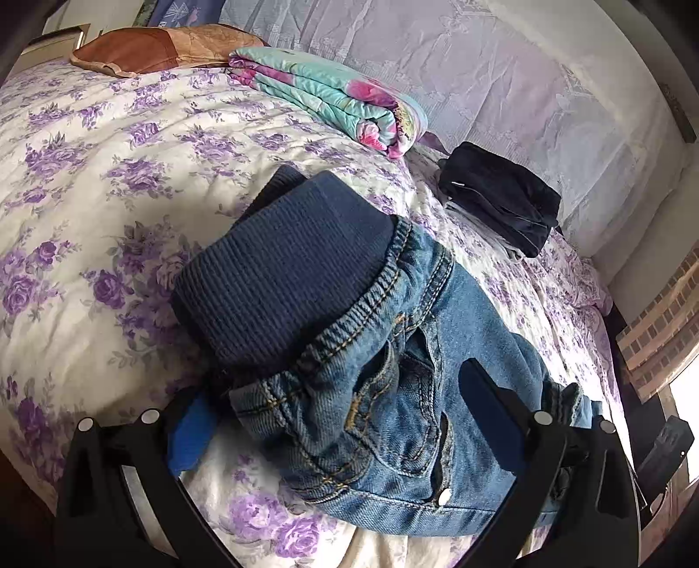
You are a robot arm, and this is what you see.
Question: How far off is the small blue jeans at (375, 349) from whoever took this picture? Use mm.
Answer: Approx. 83 millimeters

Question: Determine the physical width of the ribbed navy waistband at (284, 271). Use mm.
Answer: Approx. 40 millimeters

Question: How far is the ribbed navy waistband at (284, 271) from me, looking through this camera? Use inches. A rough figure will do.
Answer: Approx. 3 inches

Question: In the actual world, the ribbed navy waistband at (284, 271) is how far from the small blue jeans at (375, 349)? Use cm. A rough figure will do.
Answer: Approx. 4 centimeters

